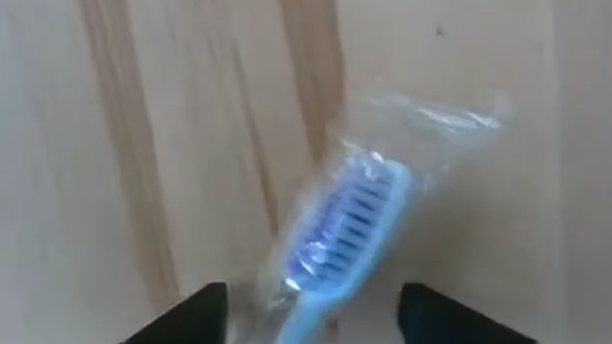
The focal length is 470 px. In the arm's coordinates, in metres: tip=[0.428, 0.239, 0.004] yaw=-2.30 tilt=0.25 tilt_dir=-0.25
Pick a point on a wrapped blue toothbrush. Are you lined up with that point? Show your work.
Wrapped blue toothbrush: pixel (325, 277)
Where the gripper would land: (325, 313)
Gap right in the image ≈ 0.001 m
Gap up in the image ≈ 0.013 m
Image right, in the arm's axes = (cos(yaw), sin(yaw)) = (cos(-2.30), sin(-2.30)) = (-0.666, -0.746)
Image up, in the arm's axes = (-sin(yaw), cos(yaw)) = (0.746, -0.666)
Move = gap right * image right + gap up * image up = 0.001 * (-0.666, -0.746) + 0.013 * (0.746, -0.666) = (0.009, -0.009) m
Goal = tip + move = (0.428, 0.239) + (0.009, -0.009) = (0.437, 0.230) m
Length of the move = sqrt(0.009^2 + (-0.009)^2) = 0.013 m
Lined up (within 0.02 m)? 0.013 < 0.02, so yes
